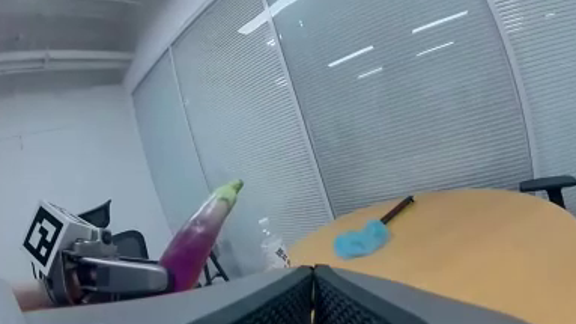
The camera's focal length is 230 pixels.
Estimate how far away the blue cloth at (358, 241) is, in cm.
80.3
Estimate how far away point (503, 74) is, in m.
0.83
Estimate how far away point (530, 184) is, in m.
0.75
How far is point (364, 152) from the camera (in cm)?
120.2
